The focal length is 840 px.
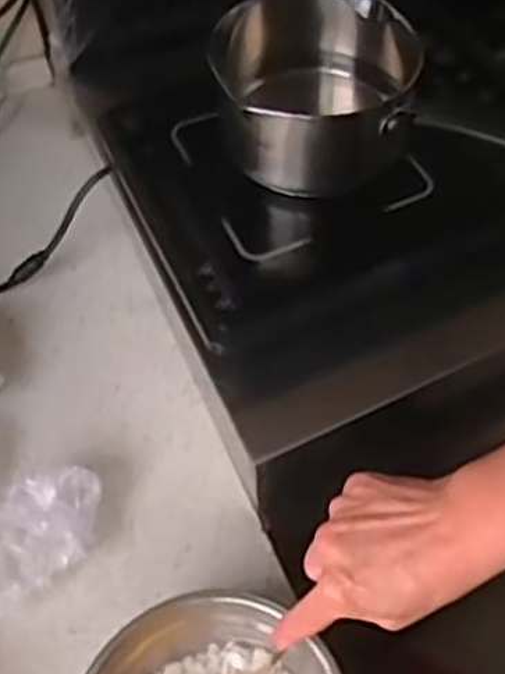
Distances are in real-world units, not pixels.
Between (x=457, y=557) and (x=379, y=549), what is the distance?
0.140 feet

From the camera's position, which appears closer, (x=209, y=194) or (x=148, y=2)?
(x=209, y=194)

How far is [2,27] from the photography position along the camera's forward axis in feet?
2.885

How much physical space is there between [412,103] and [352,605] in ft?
1.136

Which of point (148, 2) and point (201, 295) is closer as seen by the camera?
point (201, 295)

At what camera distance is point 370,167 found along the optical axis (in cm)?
64.3

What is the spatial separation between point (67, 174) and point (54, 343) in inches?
8.27

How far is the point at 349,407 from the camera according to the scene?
68.6 centimetres

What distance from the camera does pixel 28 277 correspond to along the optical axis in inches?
30.63

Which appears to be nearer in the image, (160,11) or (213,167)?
(213,167)

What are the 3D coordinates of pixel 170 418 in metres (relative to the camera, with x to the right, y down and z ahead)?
(-0.066, 0.064, 0.723)

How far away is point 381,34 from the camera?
27.75 inches

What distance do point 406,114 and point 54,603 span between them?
43.2 cm

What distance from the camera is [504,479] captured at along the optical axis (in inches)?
18.11

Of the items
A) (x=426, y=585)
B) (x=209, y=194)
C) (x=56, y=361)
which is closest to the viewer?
(x=426, y=585)

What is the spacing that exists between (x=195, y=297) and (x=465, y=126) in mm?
231

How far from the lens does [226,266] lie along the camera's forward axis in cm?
63.9

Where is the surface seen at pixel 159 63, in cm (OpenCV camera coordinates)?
(-10.1, -29.6, 89.3)

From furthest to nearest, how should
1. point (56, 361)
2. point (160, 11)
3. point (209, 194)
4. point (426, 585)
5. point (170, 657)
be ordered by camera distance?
point (160, 11), point (56, 361), point (209, 194), point (170, 657), point (426, 585)

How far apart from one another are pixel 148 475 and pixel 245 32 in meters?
0.359

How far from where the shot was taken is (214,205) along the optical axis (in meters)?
0.666

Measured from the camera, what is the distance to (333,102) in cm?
72.6

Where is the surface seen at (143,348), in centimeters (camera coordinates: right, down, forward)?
(-9.3, 0.7, 75.9)
